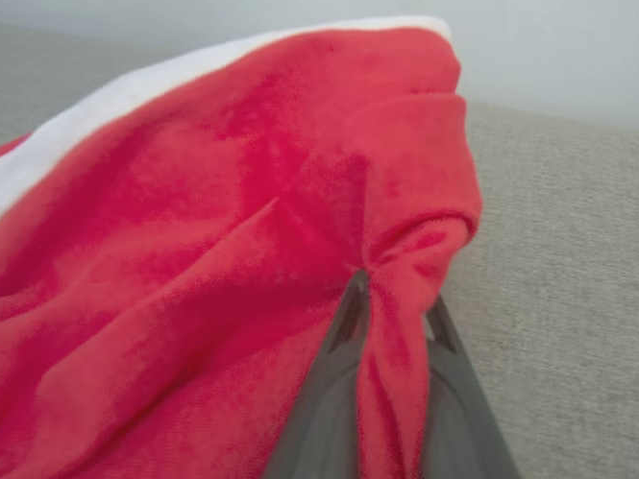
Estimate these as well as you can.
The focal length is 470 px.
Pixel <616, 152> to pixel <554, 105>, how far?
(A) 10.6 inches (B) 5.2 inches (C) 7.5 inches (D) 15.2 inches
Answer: (C) 7.5 inches
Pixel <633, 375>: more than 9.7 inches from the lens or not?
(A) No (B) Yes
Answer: (A) No
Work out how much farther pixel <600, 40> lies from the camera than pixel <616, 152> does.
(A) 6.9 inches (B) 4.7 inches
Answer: (B) 4.7 inches
